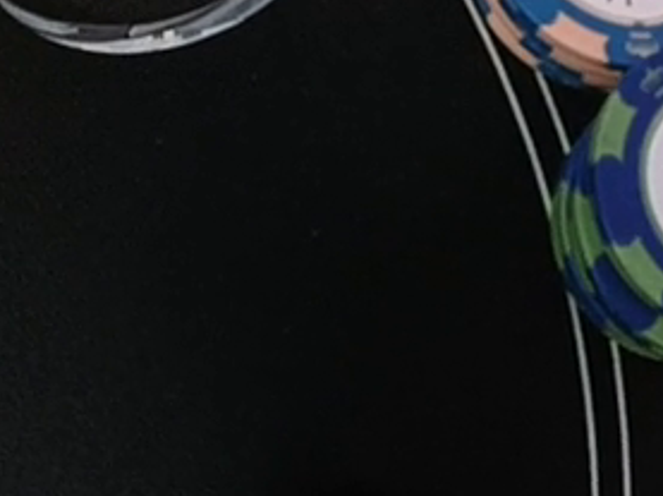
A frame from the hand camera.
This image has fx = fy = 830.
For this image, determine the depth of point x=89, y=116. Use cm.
11.4 centimetres
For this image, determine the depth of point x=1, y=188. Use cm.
11.2 centimetres
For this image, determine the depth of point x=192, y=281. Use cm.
11.2 centimetres
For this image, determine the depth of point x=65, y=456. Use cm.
10.9 centimetres
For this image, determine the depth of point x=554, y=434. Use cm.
11.1 centimetres
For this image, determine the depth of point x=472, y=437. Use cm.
11.0 centimetres
